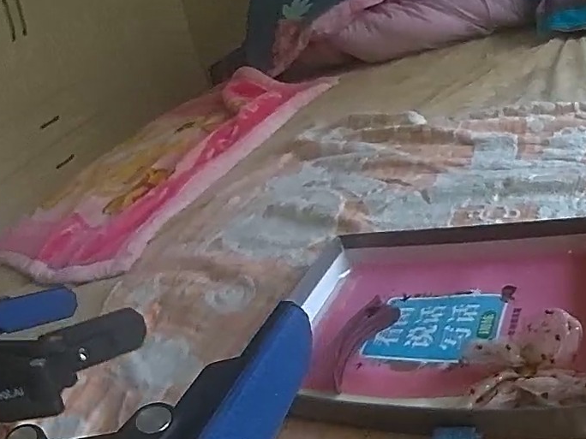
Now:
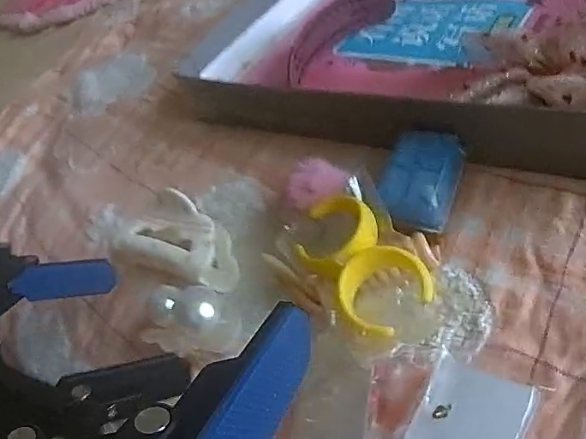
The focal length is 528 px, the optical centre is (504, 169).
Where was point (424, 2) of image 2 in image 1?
[421, 303]
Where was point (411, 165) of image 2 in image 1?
out of view
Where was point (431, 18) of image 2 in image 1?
[430, 320]
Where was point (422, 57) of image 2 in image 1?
[431, 357]
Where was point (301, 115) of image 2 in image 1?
[354, 416]
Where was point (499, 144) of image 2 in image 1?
[503, 429]
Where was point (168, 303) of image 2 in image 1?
out of view
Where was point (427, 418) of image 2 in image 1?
out of view
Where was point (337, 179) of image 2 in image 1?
out of view
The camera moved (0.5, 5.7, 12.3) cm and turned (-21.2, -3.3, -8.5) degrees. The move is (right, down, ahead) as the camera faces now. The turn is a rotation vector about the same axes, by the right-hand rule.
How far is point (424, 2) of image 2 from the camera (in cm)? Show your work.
Match in image 1: (421, 303)
Lens distortion: too large to triangulate
Depth by eye ≈ 37.8 cm
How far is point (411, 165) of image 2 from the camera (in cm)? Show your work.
Match in image 1: out of view, so can't triangulate
Depth by eye ≈ 23.4 cm
